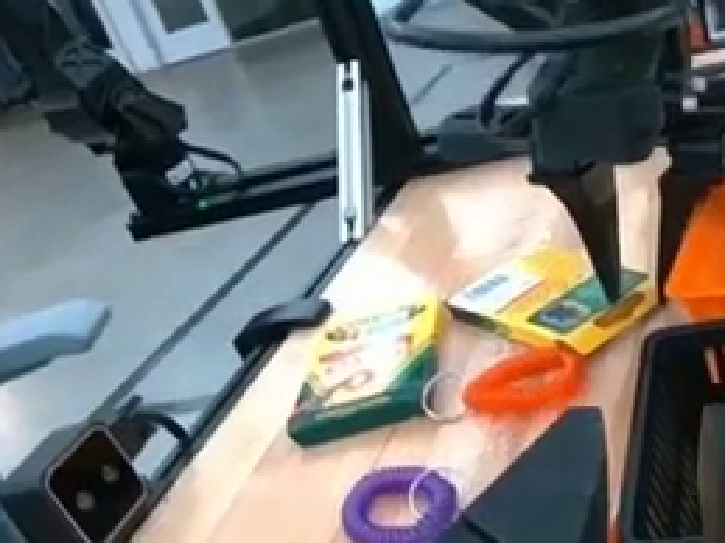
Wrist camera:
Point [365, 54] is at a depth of 75.8 cm.
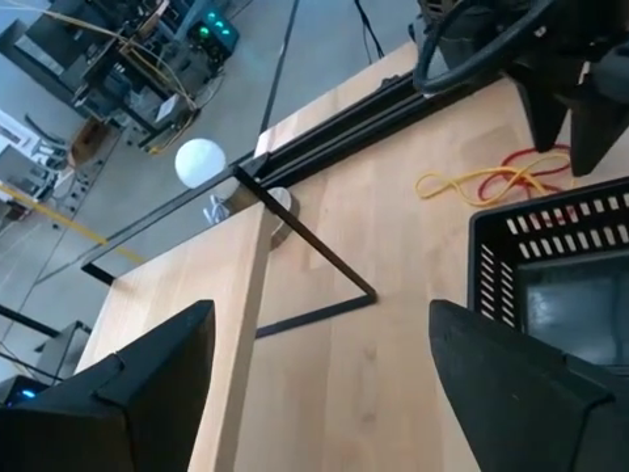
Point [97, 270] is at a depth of 38.5 cm.
